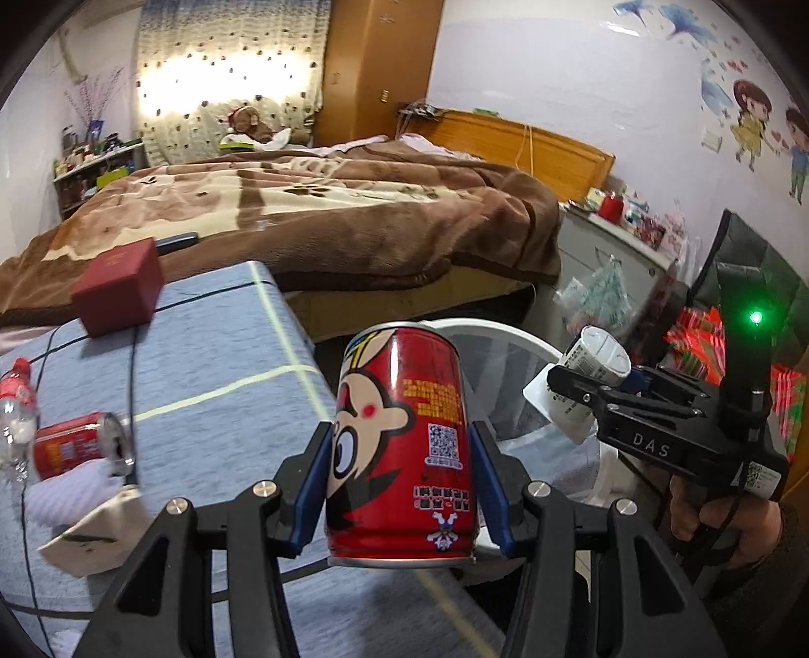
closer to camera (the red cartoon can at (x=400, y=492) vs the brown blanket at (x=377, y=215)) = red cartoon can
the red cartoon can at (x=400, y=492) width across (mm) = 44
